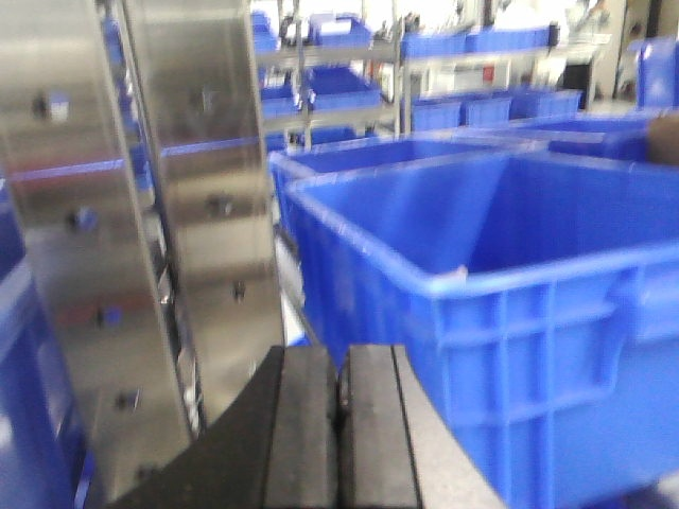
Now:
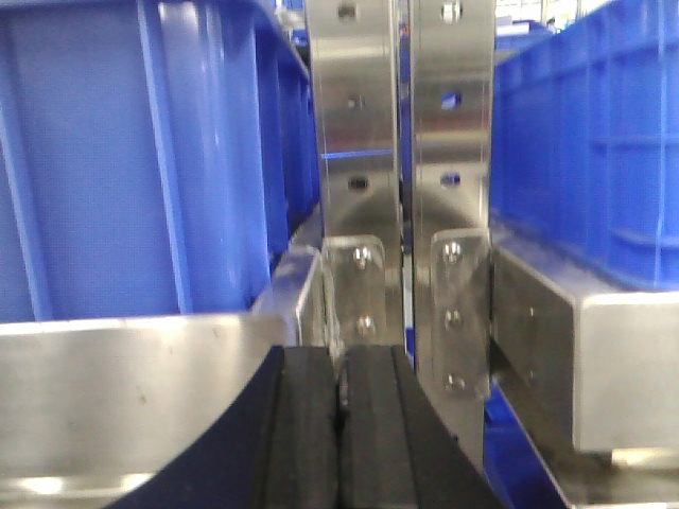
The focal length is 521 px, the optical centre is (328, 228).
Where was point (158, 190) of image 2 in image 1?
out of view
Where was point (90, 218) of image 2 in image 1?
out of view
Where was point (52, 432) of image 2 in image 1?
out of view
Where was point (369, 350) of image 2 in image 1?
on the gripper
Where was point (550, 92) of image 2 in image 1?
[359, 285]
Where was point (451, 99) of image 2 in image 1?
hidden
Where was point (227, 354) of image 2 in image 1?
out of view
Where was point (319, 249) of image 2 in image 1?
out of view
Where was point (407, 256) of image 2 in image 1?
out of view
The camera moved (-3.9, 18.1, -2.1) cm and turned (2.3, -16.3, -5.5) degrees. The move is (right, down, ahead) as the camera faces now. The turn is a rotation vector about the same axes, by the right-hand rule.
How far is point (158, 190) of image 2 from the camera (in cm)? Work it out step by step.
Match in image 1: out of view, so can't triangulate
Depth ≈ 24.5 cm
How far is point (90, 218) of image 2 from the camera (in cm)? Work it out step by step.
Match in image 1: out of view, so can't triangulate
Depth ≈ 24.7 cm
